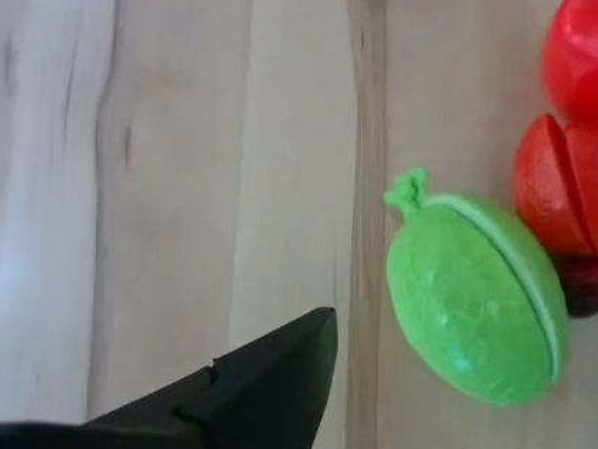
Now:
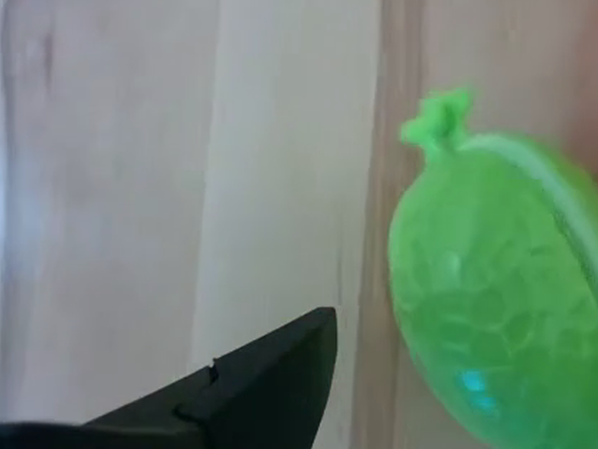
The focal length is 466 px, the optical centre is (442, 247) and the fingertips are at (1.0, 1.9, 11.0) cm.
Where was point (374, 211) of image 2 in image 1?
[358, 238]
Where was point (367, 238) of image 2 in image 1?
[354, 259]
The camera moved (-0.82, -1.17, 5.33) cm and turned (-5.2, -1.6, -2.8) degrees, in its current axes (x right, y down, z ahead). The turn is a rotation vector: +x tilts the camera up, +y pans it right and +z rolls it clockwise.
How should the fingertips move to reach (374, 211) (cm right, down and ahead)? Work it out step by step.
Match in image 1: (358, 238)
Lens distortion: small
With the camera's turn undone = (358, 238) rotated by (5.2, 1.6, 2.8) degrees = (372, 192)
Parallax in y = 192 - 211 = -19 px
Pixels from centre = 192 - 247 = -55 px
Depth = (focal length * move down - pixels from centre * move ahead) / parallax = (466 * (-1.17) - (-55) * 5.33) / (-19) = (-545.22 - (-293.15)) / (-19) = -252.07 / (-19) = 13.3 cm
Right of the camera = (x - centre x) * depth / focal length = (374 - 442) * 13.3 / 466 = -1.9 cm
Down from the camera = (y - centre y) * depth / focal length = (211 - 247) * 13.3 / 466 = -1.0 cm
Offset = (right, down, depth) - fingertips = (-1.9, -1.0, 13.3) - (1.0, 1.9, 11.0) = (-2.9, -2.9, 2.3) cm
Would the fingertips close on that exact spot? no
